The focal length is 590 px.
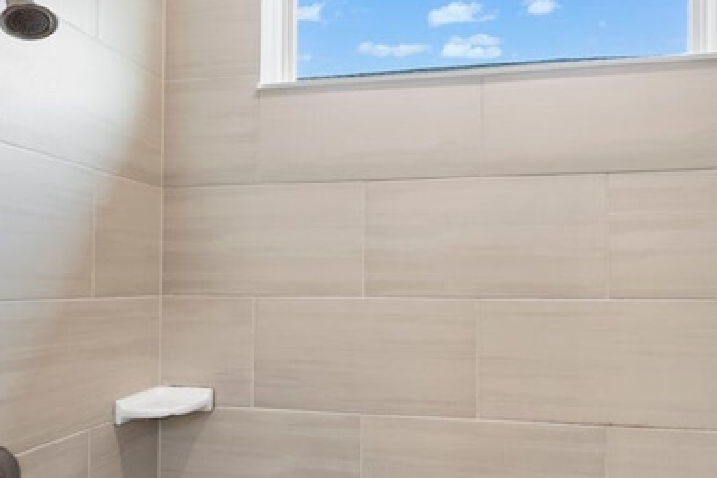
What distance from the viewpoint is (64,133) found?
1152mm

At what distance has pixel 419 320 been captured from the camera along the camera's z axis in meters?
1.24

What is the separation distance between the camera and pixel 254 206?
136 cm

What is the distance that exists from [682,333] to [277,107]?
0.97 meters

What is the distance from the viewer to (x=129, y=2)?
135 cm

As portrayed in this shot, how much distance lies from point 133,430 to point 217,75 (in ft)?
2.65

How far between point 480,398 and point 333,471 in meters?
0.36

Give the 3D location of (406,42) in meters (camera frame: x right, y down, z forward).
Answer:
(0.12, -0.45, 1.40)

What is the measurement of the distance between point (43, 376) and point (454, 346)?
2.47 feet

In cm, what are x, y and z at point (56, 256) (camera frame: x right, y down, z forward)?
(-53, 3, 112)

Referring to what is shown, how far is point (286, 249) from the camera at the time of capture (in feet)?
4.36

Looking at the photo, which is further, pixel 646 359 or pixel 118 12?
pixel 118 12

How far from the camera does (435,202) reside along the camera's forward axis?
125cm

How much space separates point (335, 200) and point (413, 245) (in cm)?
20

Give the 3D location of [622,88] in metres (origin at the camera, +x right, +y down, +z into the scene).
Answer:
(0.53, -0.30, 1.15)

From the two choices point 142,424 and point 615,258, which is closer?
point 615,258

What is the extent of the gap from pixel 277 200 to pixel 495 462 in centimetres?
73

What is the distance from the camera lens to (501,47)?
134cm

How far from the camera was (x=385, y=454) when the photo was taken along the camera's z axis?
4.06ft

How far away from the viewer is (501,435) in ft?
3.84
